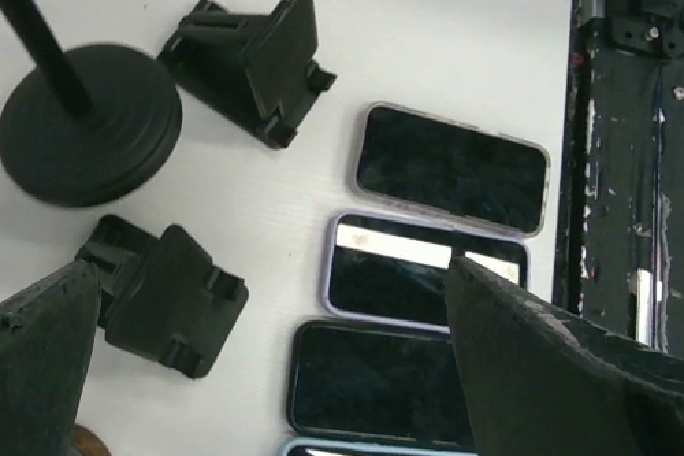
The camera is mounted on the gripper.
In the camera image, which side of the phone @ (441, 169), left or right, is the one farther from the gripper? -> right
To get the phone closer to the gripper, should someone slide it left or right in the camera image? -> left
